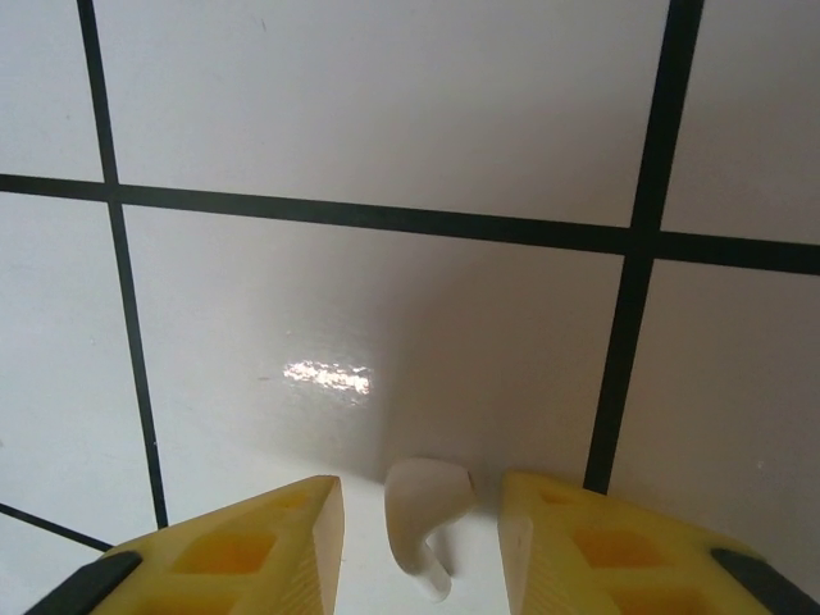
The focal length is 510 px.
What's the distance from my viewpoint to the white earbud near [429, 506]?
(A) 0.4 inches
(B) 1.7 inches
(C) 3.6 inches
(D) 0.8 inches
C
